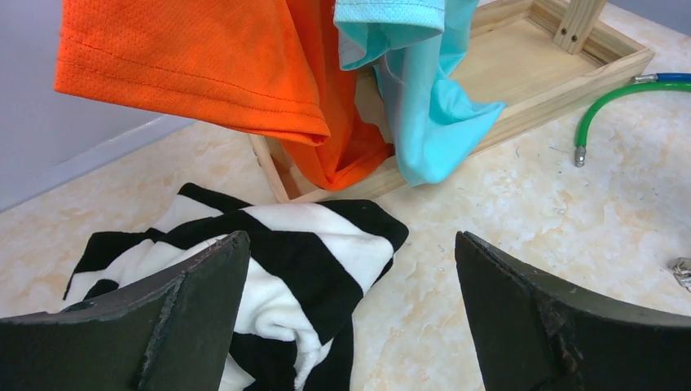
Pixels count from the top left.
**Question:** Please tell me the depth of the spot at (604,227) as seen from the camera. Use inches. A rough figure will do. Number only.
**Answer:** 16

**Question:** Check if the spot at (228,78) is closer to camera than the spot at (50,49). (yes/no)
**Answer:** yes

**Question:** Does the spot at (18,176) lie farther from the camera than the spot at (359,375)? (yes/no)
**Answer:** yes

**Question:** Say the depth of the spot at (213,274). Use inches. A rough figure will do. Number only.
**Answer:** 4

**Question:** How far back from the lens is the spot at (91,123), in inches? A rough figure will do. Number only.
**Answer:** 20

**Question:** From the spot at (50,49), how far is the spot at (359,375), in inches? A rough figure will do. Number only.
**Answer:** 20

**Question:** How much distance lies between the spot at (18,176) and the spot at (604,227), point to point, in inches? A rough figure will do. Number only.
**Answer:** 30

**Question:** Determine the distance from the spot at (213,274) to the spot at (91,123). Use inches. A rough figure will do. Number only.
**Answer:** 21

